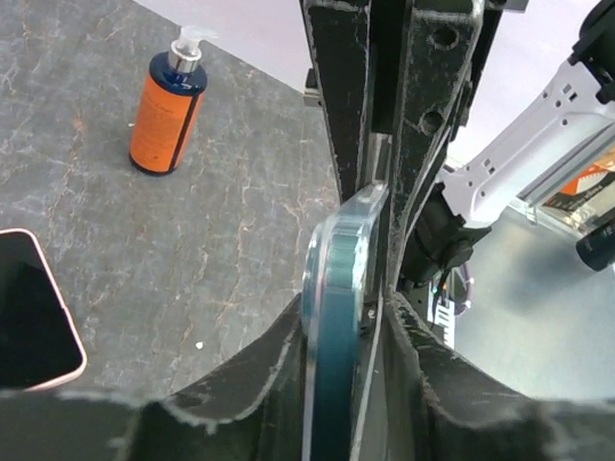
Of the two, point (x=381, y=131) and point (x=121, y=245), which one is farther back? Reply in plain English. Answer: Of point (x=381, y=131) and point (x=121, y=245), the one farther from the camera is point (x=121, y=245).
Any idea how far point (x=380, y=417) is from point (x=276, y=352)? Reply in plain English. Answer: Taking depth into account, point (x=380, y=417) and point (x=276, y=352) are 0.474 metres apart.
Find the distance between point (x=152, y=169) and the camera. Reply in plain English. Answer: The depth of point (x=152, y=169) is 0.575 metres.
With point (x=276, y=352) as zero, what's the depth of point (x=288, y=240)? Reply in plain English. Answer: The depth gap between point (x=276, y=352) and the farther point (x=288, y=240) is 0.520 metres.
